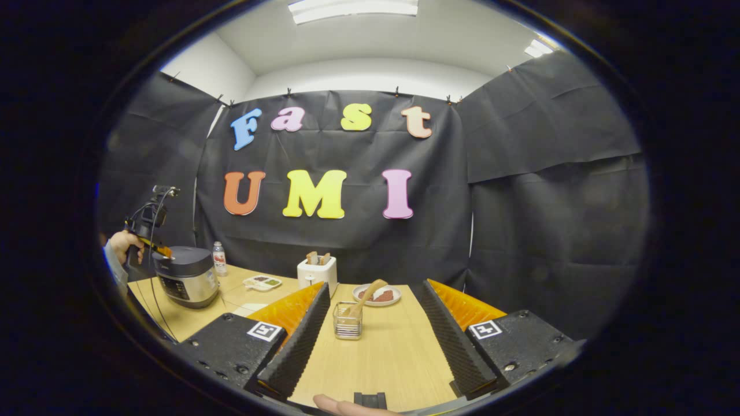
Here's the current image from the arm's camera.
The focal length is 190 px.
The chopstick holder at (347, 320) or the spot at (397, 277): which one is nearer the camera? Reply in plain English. The chopstick holder at (347, 320), by the look of it.
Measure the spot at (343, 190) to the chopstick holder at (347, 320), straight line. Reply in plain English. Estimated: 78 centimetres.
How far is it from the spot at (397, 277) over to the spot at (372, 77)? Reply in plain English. approx 171 centimetres
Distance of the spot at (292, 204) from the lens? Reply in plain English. It's 97 centimetres away.
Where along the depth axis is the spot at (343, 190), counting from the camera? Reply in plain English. Around 102 centimetres.
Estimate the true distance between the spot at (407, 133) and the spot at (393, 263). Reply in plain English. 91 centimetres
